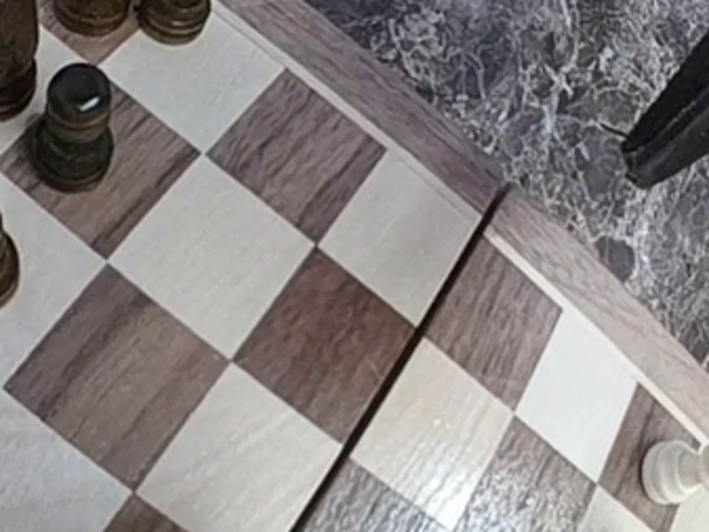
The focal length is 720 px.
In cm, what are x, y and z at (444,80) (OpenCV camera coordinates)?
(2.8, -5.6, 21.3)

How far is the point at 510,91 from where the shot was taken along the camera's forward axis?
0.224 meters

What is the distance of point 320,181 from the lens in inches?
6.03

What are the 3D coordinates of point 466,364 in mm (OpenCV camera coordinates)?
(24, 21, 155)

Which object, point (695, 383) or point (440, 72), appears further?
point (440, 72)

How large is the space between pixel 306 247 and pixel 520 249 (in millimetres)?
55

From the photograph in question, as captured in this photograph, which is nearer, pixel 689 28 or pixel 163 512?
pixel 163 512

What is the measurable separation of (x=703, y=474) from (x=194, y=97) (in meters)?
0.143

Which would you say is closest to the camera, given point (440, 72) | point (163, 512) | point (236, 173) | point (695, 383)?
point (163, 512)

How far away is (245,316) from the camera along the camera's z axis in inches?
5.40

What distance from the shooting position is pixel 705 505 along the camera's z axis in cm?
17.5

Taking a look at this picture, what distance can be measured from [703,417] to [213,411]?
0.136 metres

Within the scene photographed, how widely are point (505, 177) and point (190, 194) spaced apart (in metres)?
0.079

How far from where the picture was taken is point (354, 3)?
20.8cm

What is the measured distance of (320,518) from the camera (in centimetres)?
13.1

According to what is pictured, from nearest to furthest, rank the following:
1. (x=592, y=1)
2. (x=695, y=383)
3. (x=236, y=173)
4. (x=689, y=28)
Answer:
(x=236, y=173) < (x=695, y=383) < (x=592, y=1) < (x=689, y=28)

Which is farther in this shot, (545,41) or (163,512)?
(545,41)

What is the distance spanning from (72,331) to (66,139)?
34mm

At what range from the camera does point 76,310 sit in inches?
4.89

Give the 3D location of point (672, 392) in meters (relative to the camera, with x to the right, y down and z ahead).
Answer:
(0.086, 0.033, 0.180)

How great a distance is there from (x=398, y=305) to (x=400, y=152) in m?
0.036

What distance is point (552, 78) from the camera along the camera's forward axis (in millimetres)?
235

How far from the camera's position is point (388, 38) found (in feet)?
0.686
